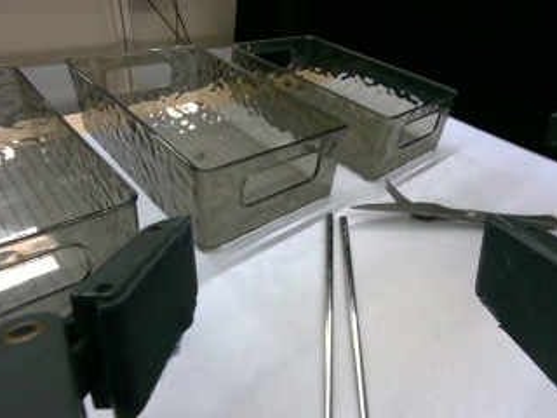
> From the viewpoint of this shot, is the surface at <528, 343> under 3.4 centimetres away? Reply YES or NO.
NO
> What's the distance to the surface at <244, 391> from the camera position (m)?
It's 0.218 metres away.
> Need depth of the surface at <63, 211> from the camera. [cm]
32.7 centimetres or so.
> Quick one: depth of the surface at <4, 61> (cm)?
It's about 133.6 centimetres away.
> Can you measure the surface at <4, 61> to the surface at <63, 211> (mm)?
Looks like 1344 millimetres.
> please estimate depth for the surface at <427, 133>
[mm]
It's 435 millimetres away.
